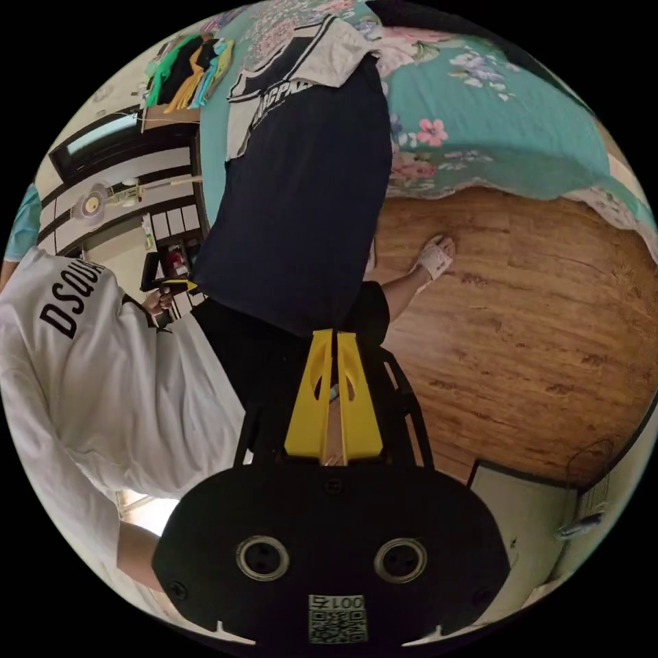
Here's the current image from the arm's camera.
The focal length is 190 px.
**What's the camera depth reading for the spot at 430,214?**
approximately 59.3 cm

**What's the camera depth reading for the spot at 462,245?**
approximately 56.8 cm

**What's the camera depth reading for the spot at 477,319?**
approximately 64.4 cm

